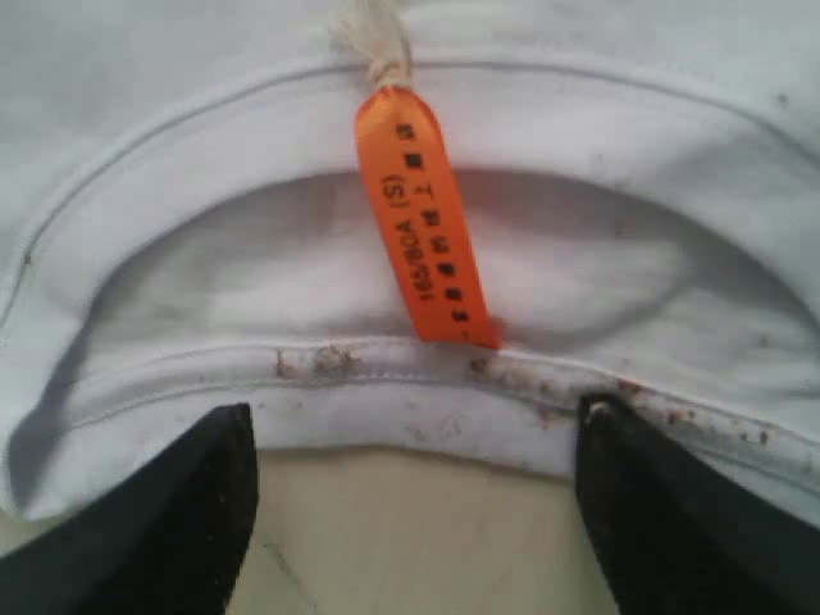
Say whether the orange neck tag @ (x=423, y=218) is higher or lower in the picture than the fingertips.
higher
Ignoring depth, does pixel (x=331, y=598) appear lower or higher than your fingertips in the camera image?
lower
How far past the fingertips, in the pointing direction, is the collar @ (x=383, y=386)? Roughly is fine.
1 centimeter
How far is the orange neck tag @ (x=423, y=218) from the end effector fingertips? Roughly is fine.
5 centimeters
